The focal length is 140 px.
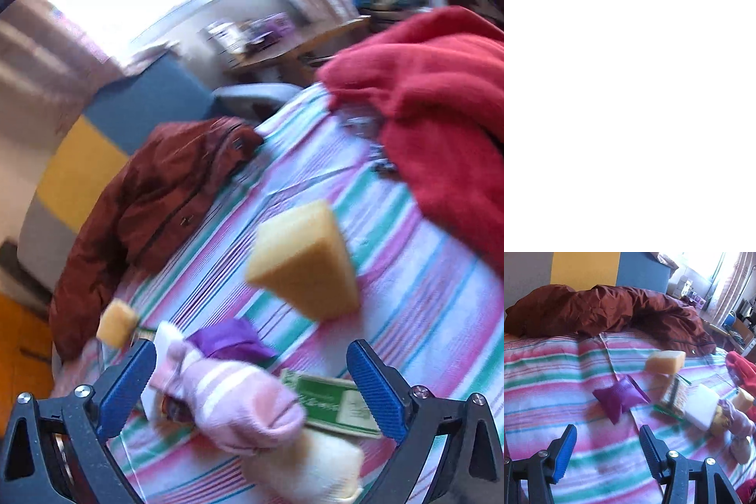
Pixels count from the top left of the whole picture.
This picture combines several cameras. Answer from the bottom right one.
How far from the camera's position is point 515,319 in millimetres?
203

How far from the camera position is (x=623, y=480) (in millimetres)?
131

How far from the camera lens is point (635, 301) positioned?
0.29 m

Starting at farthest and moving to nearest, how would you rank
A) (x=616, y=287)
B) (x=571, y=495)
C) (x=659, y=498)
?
1. (x=616, y=287)
2. (x=659, y=498)
3. (x=571, y=495)

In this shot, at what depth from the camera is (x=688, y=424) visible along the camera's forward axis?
0.731ft

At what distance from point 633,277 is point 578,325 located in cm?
69.7

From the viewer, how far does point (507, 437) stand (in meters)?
0.11

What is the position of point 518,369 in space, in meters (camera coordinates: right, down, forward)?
(-0.189, -0.020, 0.175)

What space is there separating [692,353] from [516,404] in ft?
1.44

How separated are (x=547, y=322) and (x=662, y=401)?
24.9cm

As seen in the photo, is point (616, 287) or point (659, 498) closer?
point (659, 498)

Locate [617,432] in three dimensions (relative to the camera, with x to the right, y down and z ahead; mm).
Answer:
(-15, 73, 171)

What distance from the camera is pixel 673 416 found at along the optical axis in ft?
0.69

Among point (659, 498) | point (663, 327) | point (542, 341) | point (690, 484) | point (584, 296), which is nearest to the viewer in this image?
point (659, 498)

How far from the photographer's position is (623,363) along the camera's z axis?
0.849 feet

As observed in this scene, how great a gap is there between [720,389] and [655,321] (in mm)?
276

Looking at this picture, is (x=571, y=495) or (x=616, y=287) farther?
(x=616, y=287)

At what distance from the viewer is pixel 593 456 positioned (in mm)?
143

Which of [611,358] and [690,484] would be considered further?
[611,358]

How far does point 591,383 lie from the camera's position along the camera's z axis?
8.35 inches

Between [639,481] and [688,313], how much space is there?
432 mm

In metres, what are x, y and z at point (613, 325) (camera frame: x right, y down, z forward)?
(-0.035, -0.123, 0.297)

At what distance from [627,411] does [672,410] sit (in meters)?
0.07
